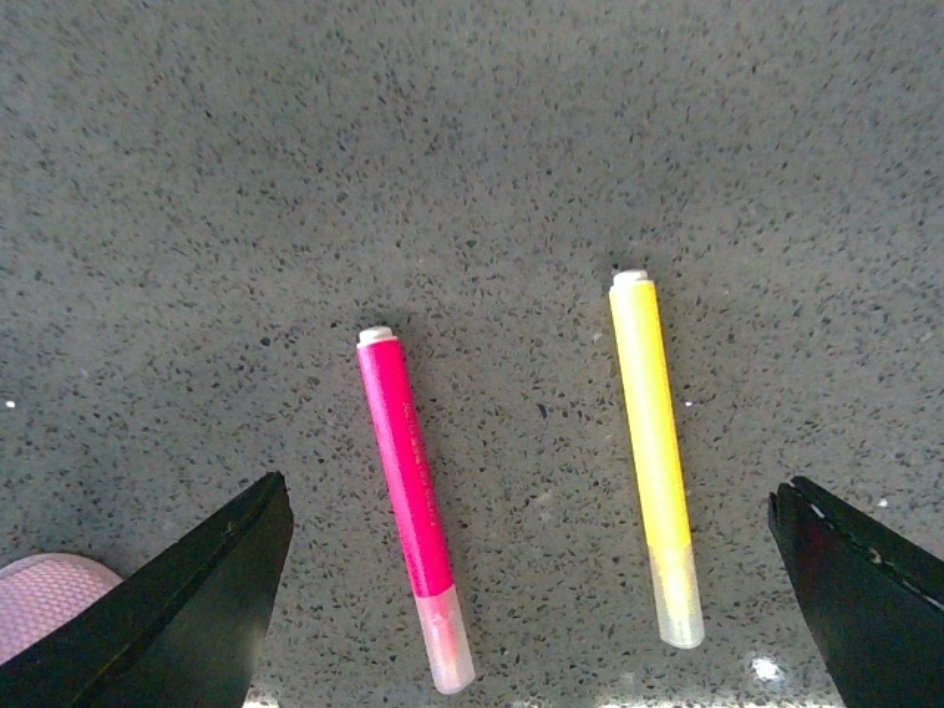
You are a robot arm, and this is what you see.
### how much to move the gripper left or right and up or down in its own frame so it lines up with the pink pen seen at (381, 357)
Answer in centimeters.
left by 3.9 cm, down by 3.0 cm

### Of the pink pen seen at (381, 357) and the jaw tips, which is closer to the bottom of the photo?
the jaw tips

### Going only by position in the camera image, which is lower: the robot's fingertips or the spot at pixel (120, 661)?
the spot at pixel (120, 661)

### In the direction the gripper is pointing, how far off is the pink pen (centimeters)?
9.8 cm

